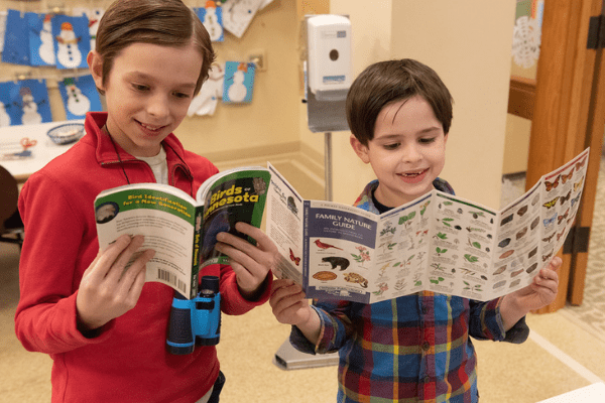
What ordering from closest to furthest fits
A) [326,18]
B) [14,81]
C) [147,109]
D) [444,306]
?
1. [147,109]
2. [444,306]
3. [326,18]
4. [14,81]

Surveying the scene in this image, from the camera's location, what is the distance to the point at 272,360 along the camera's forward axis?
2.20 m

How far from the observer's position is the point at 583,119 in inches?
86.6

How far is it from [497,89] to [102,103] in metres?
2.23

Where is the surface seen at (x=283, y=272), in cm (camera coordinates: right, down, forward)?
(-3, 12, 93)

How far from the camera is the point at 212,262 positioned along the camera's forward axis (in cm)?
83

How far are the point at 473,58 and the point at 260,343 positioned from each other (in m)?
1.47

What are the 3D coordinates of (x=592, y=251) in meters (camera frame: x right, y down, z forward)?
(1.56, 0.27, 2.96)

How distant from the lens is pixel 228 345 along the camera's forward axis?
229 cm

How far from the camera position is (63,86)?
10.9ft

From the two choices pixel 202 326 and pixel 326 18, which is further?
pixel 326 18

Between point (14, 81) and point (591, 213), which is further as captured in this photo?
point (14, 81)

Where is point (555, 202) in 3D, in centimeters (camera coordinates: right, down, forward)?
(42, 0, 92)

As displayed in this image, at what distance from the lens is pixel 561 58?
83.7 inches

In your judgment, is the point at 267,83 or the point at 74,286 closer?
the point at 74,286

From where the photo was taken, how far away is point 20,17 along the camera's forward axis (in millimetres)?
3143

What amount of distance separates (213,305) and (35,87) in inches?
113

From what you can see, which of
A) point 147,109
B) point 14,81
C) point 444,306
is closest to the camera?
point 147,109

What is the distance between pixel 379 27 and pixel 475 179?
79 cm

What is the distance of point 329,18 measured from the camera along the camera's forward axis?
2.10 meters

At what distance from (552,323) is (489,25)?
1.30 m

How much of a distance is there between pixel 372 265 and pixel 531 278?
12.1 inches

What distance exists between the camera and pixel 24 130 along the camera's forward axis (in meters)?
2.83
